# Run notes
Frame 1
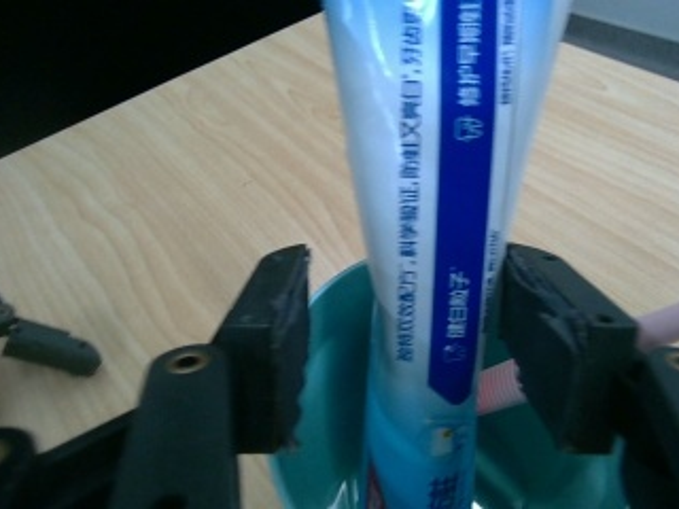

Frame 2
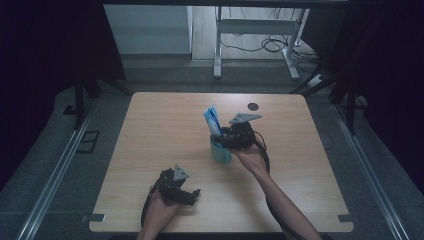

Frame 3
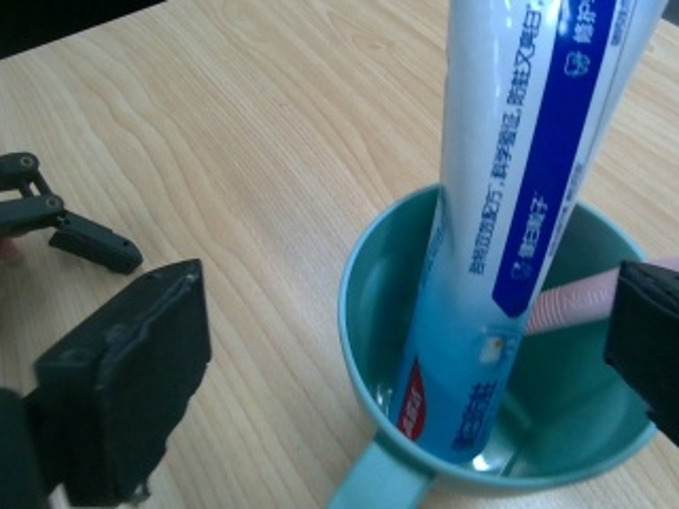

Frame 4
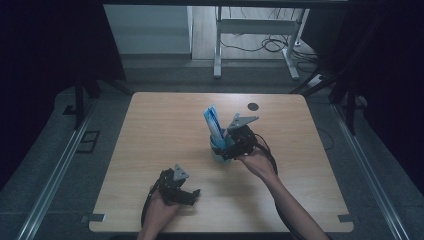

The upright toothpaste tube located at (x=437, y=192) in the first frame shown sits four inches from the camera.
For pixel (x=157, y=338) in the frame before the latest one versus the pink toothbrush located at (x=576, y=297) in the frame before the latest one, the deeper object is the pink toothbrush located at (x=576, y=297) in the frame before the latest one.
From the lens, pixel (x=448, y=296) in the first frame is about four inches away.
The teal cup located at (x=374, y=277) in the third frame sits six inches from the camera.
